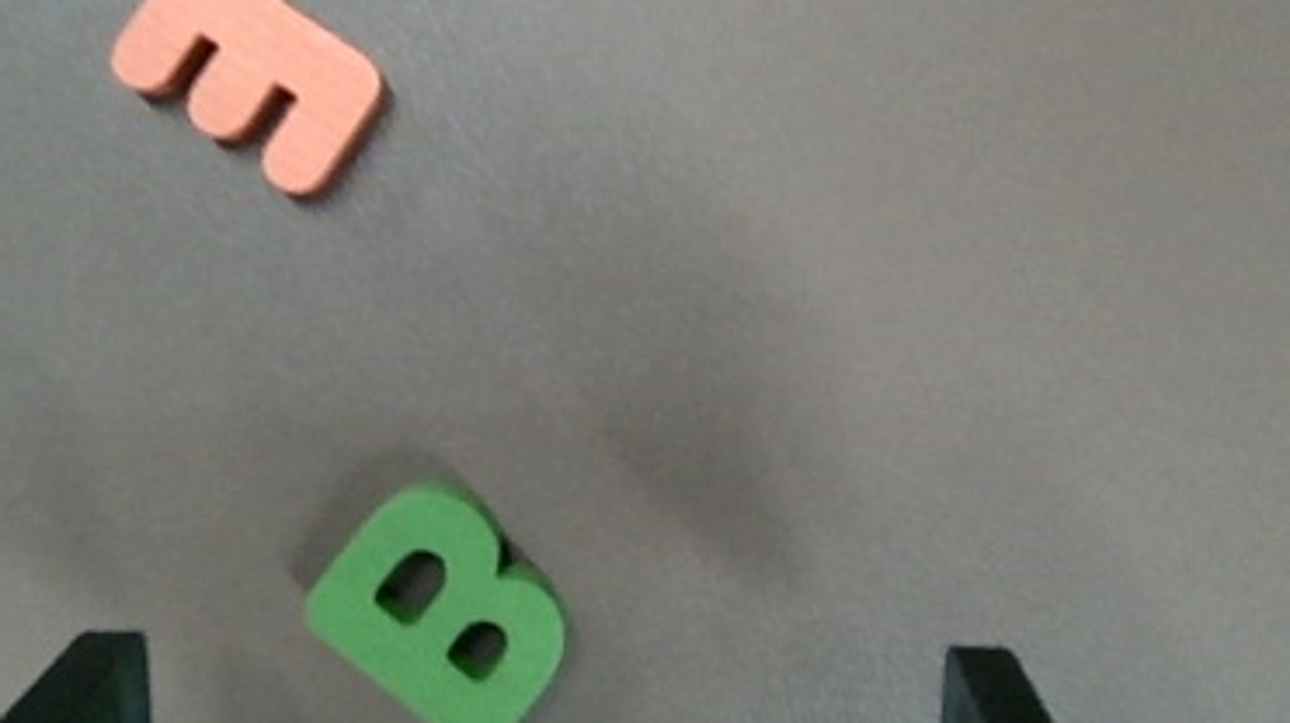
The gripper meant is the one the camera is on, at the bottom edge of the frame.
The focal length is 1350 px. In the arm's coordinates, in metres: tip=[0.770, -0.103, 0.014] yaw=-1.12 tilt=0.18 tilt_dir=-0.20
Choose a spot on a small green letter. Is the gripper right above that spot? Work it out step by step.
Small green letter: pixel (464, 655)
Going straight down, the gripper lands at: (545, 685)
Gap right in the picture ≈ -0.011 m
Gap up in the picture ≈ 0.003 m
Picture right, in the arm's axes = (cos(yaw), sin(yaw)) = (cos(-1.12), sin(-1.12)) = (0.436, -0.900)
Picture up, in the arm's axes = (-sin(yaw), cos(yaw)) = (0.900, 0.436)
Move = gap right · picture right + gap up · picture up = -0.011 · (0.436, -0.900) + 0.003 · (0.900, 0.436) = (-0.002, 0.011) m
Goal = tip + move = (0.770, -0.103) + (-0.002, 0.011) = (0.768, -0.092) m
Length of the move = √((-0.002)² + 0.011²) = 0.011 m
Lined up (within 0.02 m)? 0.011 < 0.02, so yes
